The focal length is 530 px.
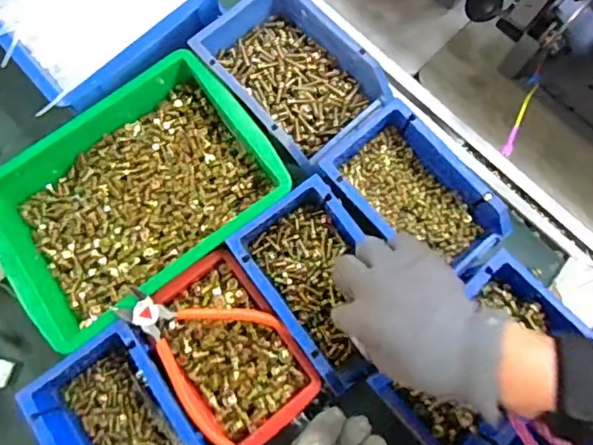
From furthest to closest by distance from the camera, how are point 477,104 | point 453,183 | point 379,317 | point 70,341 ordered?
point 477,104, point 453,183, point 70,341, point 379,317

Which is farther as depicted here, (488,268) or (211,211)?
(211,211)

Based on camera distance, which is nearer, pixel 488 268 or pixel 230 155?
pixel 488 268

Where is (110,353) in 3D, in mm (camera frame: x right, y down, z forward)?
(-167, 114, 489)

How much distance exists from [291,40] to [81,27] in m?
0.216

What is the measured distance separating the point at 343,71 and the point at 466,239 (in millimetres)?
204

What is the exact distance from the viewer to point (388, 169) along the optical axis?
50.9 centimetres

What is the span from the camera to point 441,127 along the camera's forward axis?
570mm

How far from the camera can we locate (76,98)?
1.584ft

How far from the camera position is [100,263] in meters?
0.511

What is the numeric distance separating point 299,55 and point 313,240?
191 millimetres

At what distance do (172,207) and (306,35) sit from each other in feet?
0.733

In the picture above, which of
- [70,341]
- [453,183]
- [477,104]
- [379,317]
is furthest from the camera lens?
[477,104]

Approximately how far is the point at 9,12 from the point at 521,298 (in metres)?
0.553

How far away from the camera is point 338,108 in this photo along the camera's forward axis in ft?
1.695

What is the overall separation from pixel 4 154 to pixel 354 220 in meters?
0.376

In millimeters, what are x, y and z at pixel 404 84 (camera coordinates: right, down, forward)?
(120, -155, 574)

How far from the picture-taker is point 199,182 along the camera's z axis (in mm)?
518

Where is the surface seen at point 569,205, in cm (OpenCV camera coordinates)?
(28.7, -2.1, 56.3)

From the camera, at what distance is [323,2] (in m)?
0.589

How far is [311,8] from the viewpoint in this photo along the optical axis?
19.32 inches

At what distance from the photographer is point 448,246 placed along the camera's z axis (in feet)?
1.653

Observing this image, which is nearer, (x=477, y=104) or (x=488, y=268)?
(x=488, y=268)
